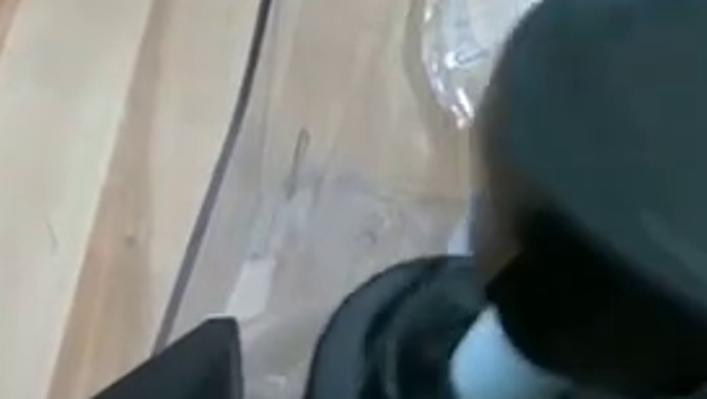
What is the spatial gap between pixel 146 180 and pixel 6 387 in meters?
0.080

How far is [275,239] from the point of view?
27.8 centimetres

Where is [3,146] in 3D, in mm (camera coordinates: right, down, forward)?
(-115, -17, 272)

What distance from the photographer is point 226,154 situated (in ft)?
0.959

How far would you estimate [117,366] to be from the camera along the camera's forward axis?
251 millimetres

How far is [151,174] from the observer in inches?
11.12

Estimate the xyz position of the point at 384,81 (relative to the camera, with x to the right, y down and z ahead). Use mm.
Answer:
(11, -45, 323)

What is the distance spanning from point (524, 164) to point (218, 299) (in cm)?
21.9

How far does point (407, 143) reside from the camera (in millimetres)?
313

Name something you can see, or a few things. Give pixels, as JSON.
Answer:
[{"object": "clear plastic bin", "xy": [350, 91]}]

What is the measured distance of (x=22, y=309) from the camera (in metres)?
0.250

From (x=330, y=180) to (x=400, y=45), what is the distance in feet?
0.234

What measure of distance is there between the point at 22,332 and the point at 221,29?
0.442ft

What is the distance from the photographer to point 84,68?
29.3 centimetres

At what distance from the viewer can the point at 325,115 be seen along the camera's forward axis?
0.309 m

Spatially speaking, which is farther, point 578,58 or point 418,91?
point 418,91
